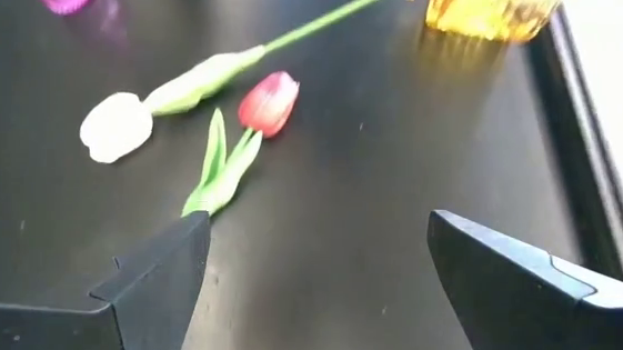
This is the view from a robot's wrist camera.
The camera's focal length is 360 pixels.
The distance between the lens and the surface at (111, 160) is 26 cm.
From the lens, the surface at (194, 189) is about 26 cm away.
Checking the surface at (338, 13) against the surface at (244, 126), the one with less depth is the surface at (244, 126).
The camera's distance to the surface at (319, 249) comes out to 25 cm.
